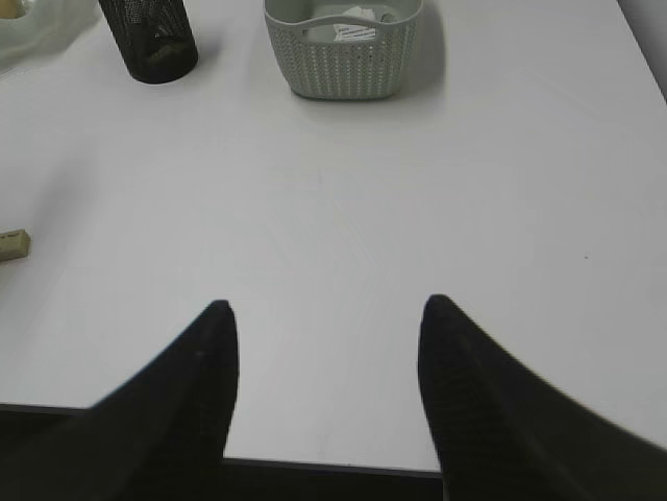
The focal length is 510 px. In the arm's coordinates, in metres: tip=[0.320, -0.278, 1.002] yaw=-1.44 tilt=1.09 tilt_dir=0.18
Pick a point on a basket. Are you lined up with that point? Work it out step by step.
Basket: pixel (320, 67)
Where the gripper would land if lowered straight down: below the image
Gap right in the image: about -0.018 m
Gap up in the image: about 0.364 m
Image right, in the arm's axes = (cos(yaw), sin(yaw)) = (cos(-1.44), sin(-1.44)) = (0.130, -0.991)
Image up, in the arm's axes = (-sin(yaw), cos(yaw)) = (0.991, 0.130)
Move = gap right * image right + gap up * image up = -0.018 * (0.130, -0.991) + 0.364 * (0.991, 0.130) = (0.358, 0.065) m
New position = tip + move = (0.320, -0.278) + (0.358, 0.065) = (0.678, -0.213) m
Distance to move = sqrt(0.358^2 + 0.065^2) = 0.364 m
Lined up (within 0.02 m)? 0.364 >= 0.02, so no
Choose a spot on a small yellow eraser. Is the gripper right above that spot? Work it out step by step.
Small yellow eraser: pixel (15, 242)
Where the gripper would land if lowered straight down: below the image
Gap right in the image: about -0.269 m
Gap up in the image: about 0.200 m
Image right, in the arm's axes = (cos(yaw), sin(yaw)) = (cos(-1.44), sin(-1.44)) = (0.130, -0.991)
Image up, in the arm's axes = (-sin(yaw), cos(yaw)) = (0.991, 0.130)
Move = gap right * image right + gap up * image up = -0.269 * (0.130, -0.991) + 0.200 * (0.991, 0.130) = (0.163, 0.293) m
New position = tip + move = (0.320, -0.278) + (0.163, 0.293) = (0.483, 0.015) m
Distance to move = sqrt(0.163^2 + 0.293^2) = 0.335 m
Lined up (within 0.02 m)? 0.335 >= 0.02, so no
